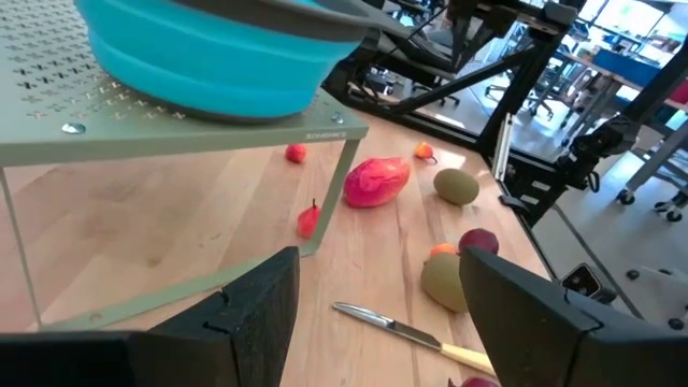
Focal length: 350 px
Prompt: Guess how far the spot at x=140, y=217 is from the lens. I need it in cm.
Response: 32.8 cm.

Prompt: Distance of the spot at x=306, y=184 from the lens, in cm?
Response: 46.7 cm.

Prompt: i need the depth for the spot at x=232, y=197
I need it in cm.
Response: 39.5 cm.

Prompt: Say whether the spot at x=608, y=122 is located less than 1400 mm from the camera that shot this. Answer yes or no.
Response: Yes.

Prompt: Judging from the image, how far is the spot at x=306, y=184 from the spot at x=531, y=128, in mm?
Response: 4656 mm.

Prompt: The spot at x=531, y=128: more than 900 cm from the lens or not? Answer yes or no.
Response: No.

